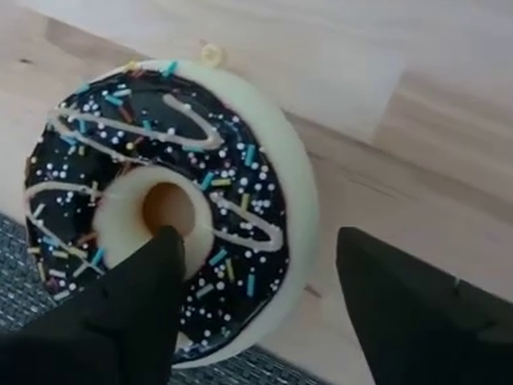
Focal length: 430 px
Operator: What left-right shift would put the TCP in line with the dark-iced donut near [236, 198]? In metres, please. Use signs: + is left.
Robot: 0.008
Operator: Find the distance between the dark-iced donut near [236, 198] and the camera. In metres, please.
Robot: 0.103
Operator: To aim straight at the dark-iced donut near [236, 198], how far up or down in the gripper's own frame should the gripper travel? In metres, please. Positive means down.
Robot: -0.013
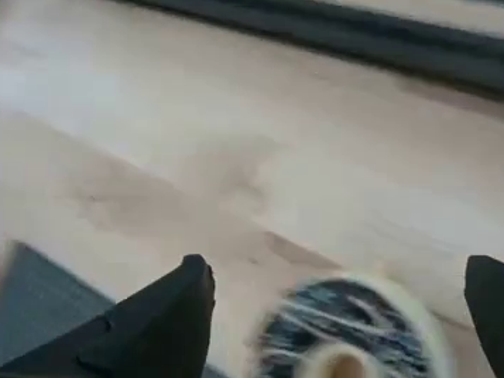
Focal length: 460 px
Operator: Find the distance between the dark white-drizzled donut near [342, 353] and the camera. In metres, please.
Robot: 0.175
Operator: To aim straight at the dark white-drizzled donut near [342, 353], how far up or down in the gripper's own frame should the gripper travel? In metres, please. Count down as positive.
Robot: 0.062
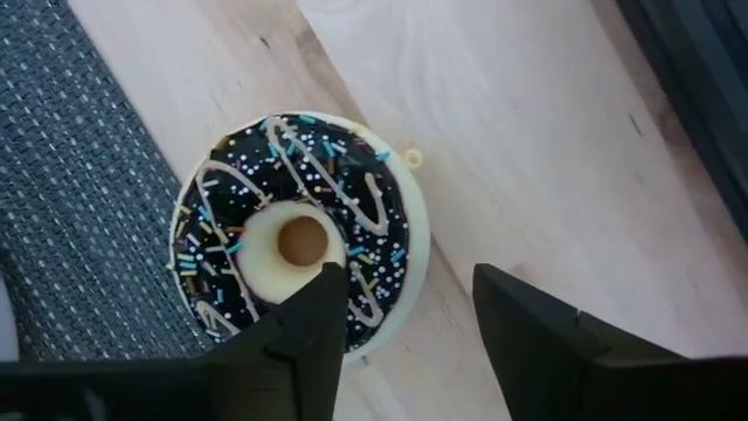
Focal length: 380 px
Operator: Find the distance between the dark-iced donut and the camera. In metres, please.
Robot: 0.118
Operator: To aim straight at the dark-iced donut, how far up or down in the gripper's own frame should the gripper travel? In metres, please. Use signs: + is down.
Robot: -0.007
